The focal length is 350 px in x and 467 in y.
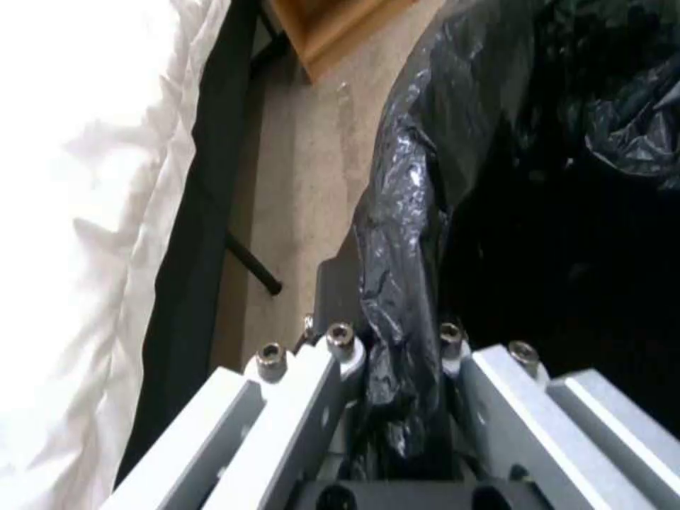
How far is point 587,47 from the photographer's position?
0.151 meters

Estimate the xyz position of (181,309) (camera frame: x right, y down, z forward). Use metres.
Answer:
(-0.225, 0.062, 0.497)

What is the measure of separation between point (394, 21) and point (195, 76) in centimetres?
69.0

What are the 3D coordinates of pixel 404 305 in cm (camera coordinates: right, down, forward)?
(1.9, 1.1, 9.7)

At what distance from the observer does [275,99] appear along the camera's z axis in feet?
4.226

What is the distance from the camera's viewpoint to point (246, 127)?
1315 millimetres

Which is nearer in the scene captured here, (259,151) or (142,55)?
(142,55)

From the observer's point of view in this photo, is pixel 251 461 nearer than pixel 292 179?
Yes

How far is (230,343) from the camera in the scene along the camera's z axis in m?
0.815

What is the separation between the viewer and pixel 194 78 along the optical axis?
0.640m

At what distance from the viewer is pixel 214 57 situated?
2.722ft

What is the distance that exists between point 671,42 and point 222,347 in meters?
0.833

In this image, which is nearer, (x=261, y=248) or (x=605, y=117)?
(x=605, y=117)

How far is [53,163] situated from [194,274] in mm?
236

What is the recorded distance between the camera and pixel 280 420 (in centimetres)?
7.6

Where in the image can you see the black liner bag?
[411,234]

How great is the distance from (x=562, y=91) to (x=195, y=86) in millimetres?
627

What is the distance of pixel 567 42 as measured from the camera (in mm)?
149
